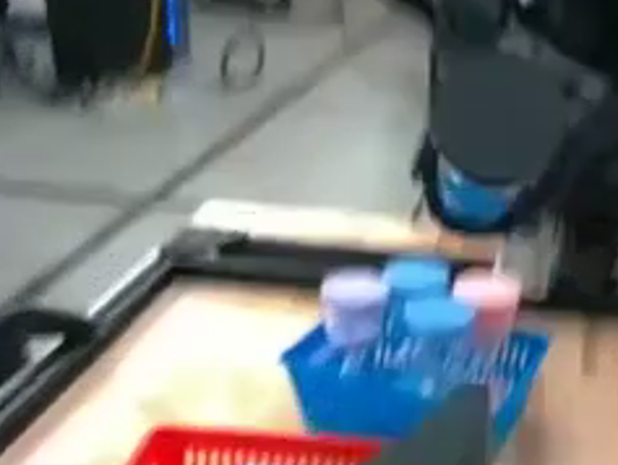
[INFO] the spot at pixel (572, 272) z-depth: 73.9 cm
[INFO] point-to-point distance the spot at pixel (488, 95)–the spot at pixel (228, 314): 47.5 cm
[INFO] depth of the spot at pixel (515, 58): 34.5 cm
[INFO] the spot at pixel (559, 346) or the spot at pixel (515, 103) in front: the spot at pixel (515, 103)
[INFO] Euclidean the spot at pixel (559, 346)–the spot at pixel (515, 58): 41.9 cm
